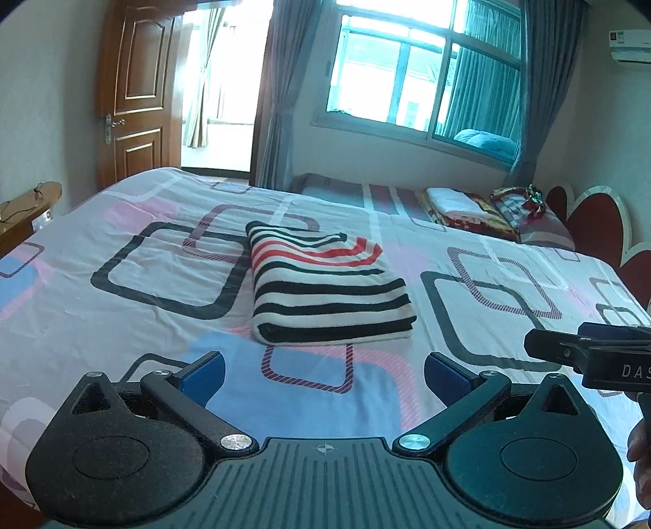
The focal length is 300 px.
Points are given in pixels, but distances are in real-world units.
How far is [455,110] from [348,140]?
181.8 cm

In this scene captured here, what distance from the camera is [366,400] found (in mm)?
335

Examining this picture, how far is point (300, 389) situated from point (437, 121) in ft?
7.600

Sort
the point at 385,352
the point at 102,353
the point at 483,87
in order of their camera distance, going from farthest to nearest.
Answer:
the point at 483,87 > the point at 385,352 > the point at 102,353

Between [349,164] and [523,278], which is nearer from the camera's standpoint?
[523,278]

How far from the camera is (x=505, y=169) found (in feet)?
6.865

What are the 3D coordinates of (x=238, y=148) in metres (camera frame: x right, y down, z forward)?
(-1.082, -1.607, 3.345)

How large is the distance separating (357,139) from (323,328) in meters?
2.002

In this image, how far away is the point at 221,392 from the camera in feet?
1.012

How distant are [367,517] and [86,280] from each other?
53.2cm

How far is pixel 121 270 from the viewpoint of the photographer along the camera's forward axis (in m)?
0.437

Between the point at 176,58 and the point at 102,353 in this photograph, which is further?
the point at 176,58

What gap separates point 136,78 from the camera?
1.373 m

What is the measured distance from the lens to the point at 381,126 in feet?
6.597

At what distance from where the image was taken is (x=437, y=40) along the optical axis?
1664 mm

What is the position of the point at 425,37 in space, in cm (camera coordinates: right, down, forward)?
(73.5, -184.1, 166.1)

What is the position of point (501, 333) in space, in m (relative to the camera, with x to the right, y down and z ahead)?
(0.307, 0.092, 0.476)

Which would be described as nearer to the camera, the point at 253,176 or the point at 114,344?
the point at 114,344

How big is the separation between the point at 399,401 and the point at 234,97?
388.9cm

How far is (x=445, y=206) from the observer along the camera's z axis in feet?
5.396

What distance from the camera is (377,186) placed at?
2.191m

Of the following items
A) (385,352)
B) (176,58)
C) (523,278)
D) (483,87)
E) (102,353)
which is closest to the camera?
(102,353)

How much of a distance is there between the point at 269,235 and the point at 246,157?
3239 mm
